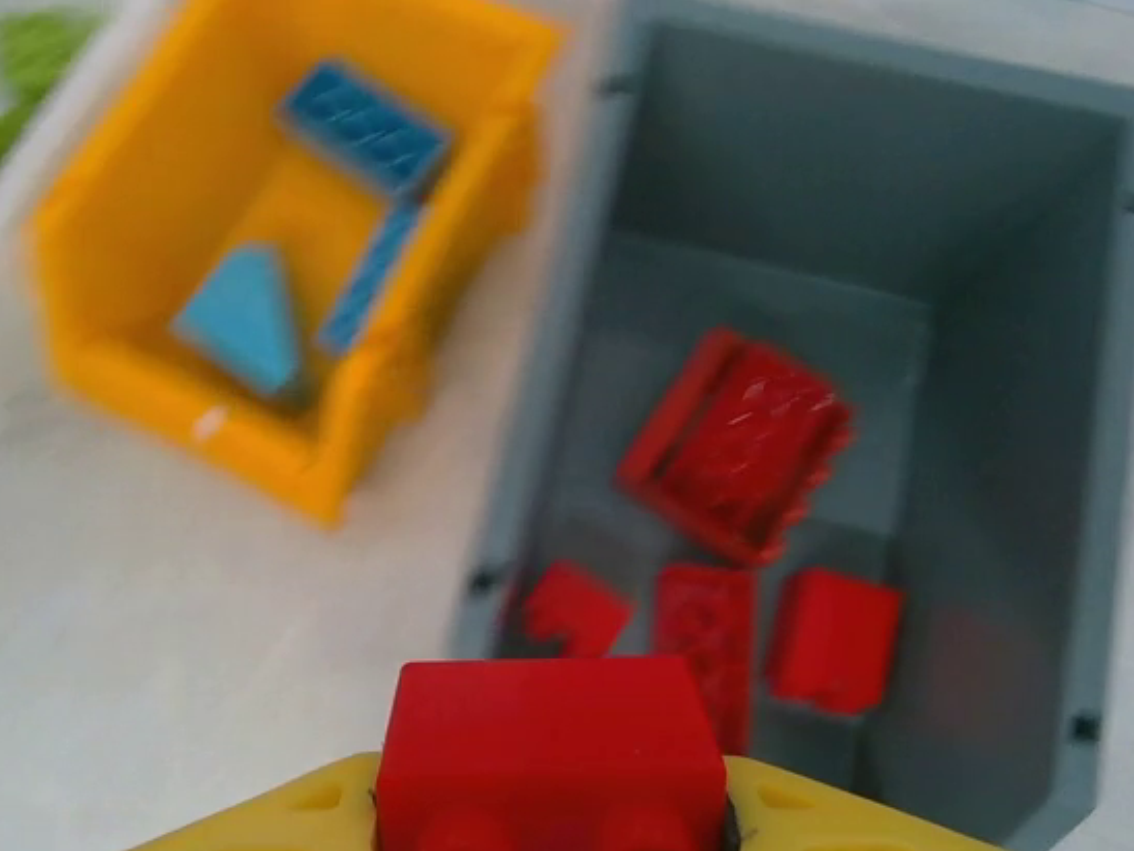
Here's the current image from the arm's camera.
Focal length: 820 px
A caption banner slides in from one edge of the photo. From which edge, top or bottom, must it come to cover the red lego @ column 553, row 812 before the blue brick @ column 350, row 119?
bottom
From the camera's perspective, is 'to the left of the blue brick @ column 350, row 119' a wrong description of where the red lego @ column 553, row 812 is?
yes
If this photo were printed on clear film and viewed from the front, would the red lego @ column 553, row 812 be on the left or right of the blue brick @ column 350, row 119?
right
